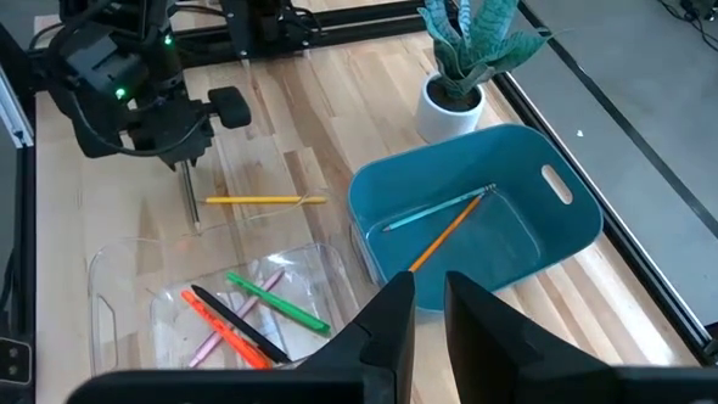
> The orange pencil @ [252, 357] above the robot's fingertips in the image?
no
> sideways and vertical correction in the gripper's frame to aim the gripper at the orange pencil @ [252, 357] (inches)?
left 6.8 inches, down 9.6 inches
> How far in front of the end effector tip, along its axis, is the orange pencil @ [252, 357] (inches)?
10.4 inches
